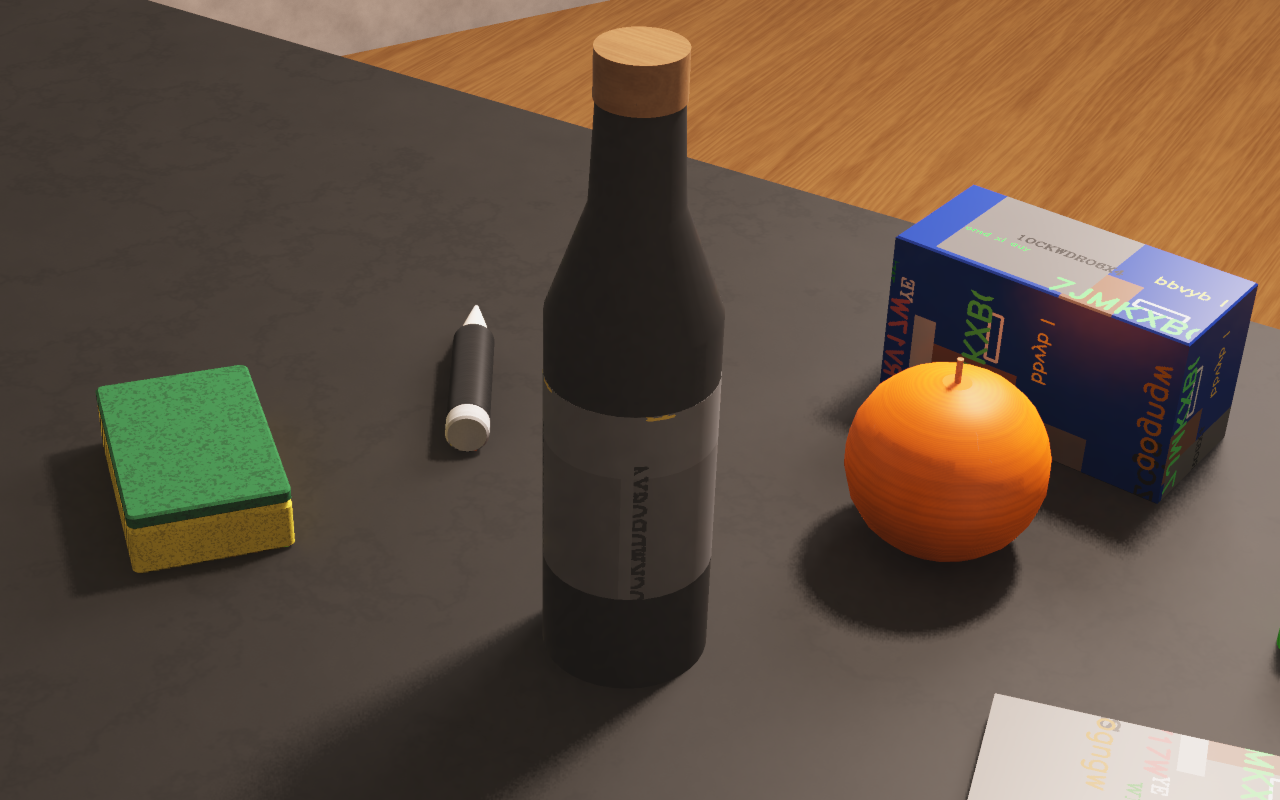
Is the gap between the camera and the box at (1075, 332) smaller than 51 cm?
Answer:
no
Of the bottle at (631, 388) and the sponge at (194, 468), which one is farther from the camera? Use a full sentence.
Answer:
Measured from the camera, the farther of the sponge at (194, 468) and the bottle at (631, 388) is the sponge.
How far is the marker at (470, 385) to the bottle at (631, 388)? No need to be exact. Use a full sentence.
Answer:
The vector from the marker at (470, 385) to the bottle at (631, 388) has a length of 21 cm.
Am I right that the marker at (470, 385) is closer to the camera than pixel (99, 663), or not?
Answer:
no
